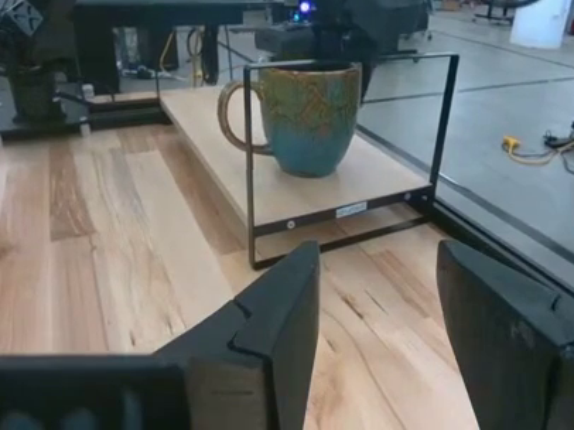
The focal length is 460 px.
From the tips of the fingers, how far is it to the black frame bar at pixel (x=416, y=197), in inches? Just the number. 15.0
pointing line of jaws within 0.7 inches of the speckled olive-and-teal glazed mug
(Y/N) N
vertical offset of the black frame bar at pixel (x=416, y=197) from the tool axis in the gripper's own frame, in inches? 5.2 down
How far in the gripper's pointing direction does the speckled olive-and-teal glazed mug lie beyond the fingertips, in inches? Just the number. 12.7
